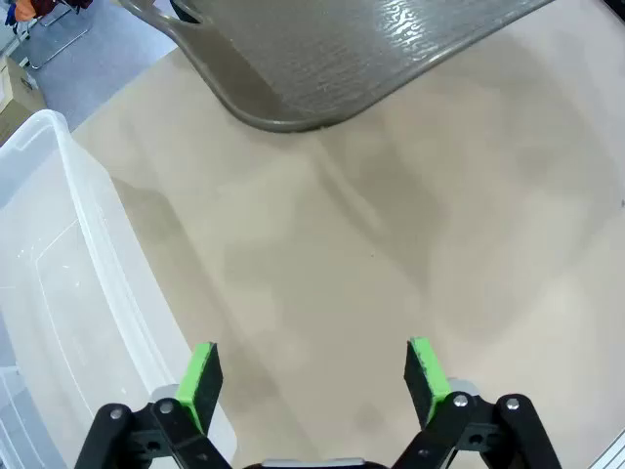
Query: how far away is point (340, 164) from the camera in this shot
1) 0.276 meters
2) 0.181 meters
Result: 1
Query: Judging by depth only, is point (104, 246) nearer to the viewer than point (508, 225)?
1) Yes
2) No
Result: 1
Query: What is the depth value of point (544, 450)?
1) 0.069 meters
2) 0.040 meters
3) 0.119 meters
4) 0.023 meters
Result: 1
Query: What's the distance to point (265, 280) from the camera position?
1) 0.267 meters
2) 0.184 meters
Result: 1
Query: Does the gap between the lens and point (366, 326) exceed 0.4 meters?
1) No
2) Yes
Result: 1
